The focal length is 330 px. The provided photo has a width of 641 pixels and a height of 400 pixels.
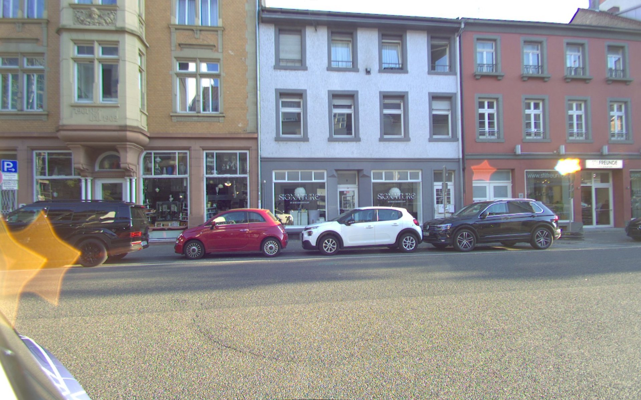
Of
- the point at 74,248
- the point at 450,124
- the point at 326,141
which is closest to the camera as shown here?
the point at 74,248

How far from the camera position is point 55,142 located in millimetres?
13291

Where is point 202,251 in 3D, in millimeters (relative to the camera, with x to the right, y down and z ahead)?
(-3357, 1527, 9882)

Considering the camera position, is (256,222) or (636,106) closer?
(256,222)

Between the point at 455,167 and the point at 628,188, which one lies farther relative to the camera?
the point at 628,188

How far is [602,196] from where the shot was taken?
20.8 m

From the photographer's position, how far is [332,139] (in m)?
14.6

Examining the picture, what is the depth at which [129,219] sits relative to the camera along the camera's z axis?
9056 mm

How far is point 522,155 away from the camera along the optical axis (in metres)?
15.8

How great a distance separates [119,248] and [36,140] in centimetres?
809

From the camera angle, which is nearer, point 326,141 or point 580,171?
point 326,141

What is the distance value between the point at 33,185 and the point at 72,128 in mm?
3368

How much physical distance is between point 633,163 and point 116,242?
73.9 ft

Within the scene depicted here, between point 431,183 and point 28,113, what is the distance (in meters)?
16.9

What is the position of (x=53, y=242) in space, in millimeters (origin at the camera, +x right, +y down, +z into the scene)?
(-6632, 1078, 8440)

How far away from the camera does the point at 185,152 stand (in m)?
14.1

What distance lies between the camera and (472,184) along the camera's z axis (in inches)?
613

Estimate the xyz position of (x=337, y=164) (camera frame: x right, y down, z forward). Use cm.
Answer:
(94, -149, 1469)

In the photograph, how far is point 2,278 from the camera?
24.3ft

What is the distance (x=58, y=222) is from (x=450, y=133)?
600 inches

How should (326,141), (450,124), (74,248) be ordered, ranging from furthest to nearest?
1. (450,124)
2. (326,141)
3. (74,248)

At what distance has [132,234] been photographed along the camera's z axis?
30.1 feet

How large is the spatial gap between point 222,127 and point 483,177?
12.3 m
